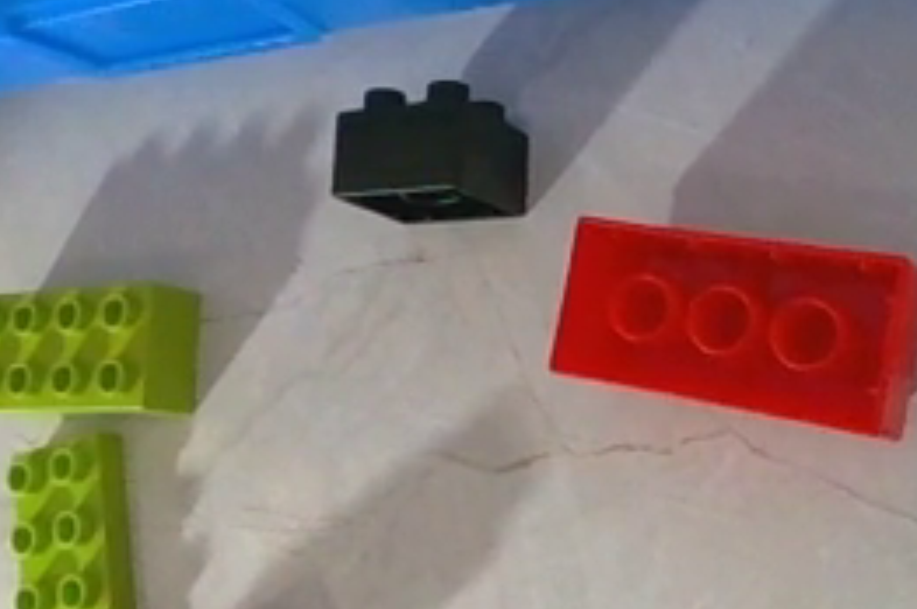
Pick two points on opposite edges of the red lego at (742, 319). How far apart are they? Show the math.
Actual size ≈ 3.1 cm
Opposite edges: (726, 406), (758, 241)
Size in pixels = sqrt((758 - 726)^2 + (406 - 241)^2) = 168 px
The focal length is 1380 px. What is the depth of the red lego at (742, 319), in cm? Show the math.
Distance from the camera = focal length * actual size / size in pixels = 1380 * 3.1 / 168 = 25.5 cm
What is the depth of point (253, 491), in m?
0.334
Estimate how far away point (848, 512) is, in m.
0.256
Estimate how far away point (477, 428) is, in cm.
30.3
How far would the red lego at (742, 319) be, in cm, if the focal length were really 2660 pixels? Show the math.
Distance from the camera = focal length * actual size / size in pixels = 2660 * 3.1 / 168 = 49.1 cm
